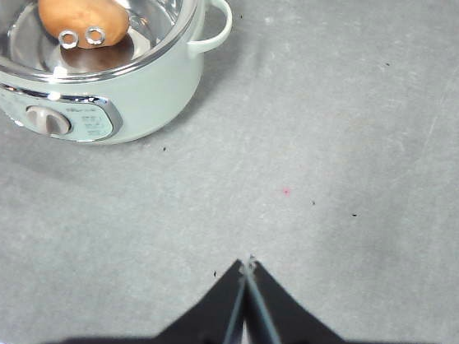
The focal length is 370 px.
<question>If you crop this photo from the bottom edge upward, is the potato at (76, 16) the last of the two to be cut away, compared with the knob?</question>
<answer>Yes</answer>
<question>Sorting detections by x ascending, would the knob come before or after an object sitting exactly at the image centre?</question>
<answer>Before</answer>
<question>After rotating the image 180 degrees, would the potato be shown higher than the knob?</question>
<answer>No</answer>
<question>If the robot shifts sideways to the camera's right, does it go away from or toward the potato?</question>
<answer>Away from</answer>
<question>If only the left half of the picture were kept, would the knob be cropped out?</question>
<answer>No</answer>
